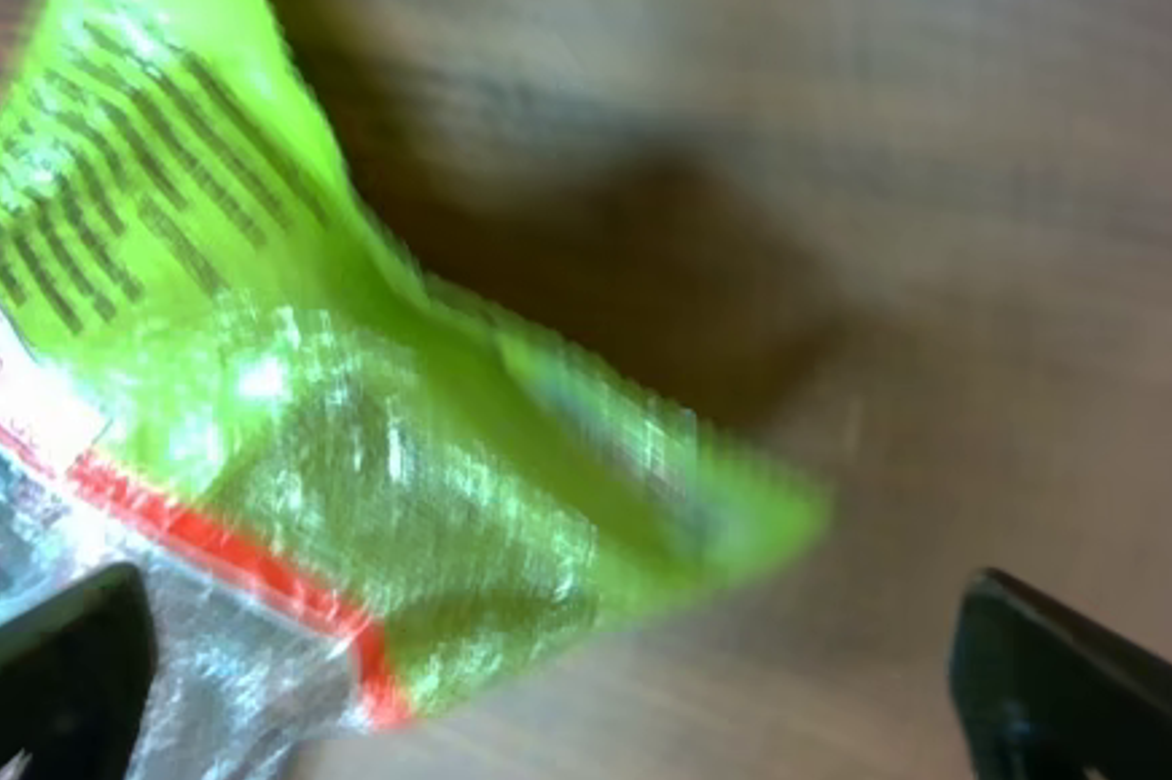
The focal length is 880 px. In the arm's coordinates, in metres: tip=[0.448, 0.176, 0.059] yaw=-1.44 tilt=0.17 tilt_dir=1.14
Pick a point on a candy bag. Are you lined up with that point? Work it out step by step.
Candy bag: at (184, 391)
Spot straight below the gripper: (572, 502)
Error right in the picture: about -0.055 m
Error up in the picture: about 0.010 m
Picture right, in the arm's axes = (cos(yaw), sin(yaw)) = (cos(-1.44), sin(-1.44)) = (0.130, -0.991)
Picture up, in the arm's axes = (-sin(yaw), cos(yaw)) = (0.991, 0.130)
Move = error right * picture right + error up * picture up = -0.055 * (0.130, -0.991) + 0.010 * (0.991, 0.130) = (0.003, 0.056) m
New position = tip + move = (0.448, 0.176) + (0.003, 0.056) = (0.451, 0.232) m
Distance to move = sqrt(0.003^2 + 0.056^2) = 0.056 m
Lined up (within 0.02 m)? 0.056 >= 0.02, so no
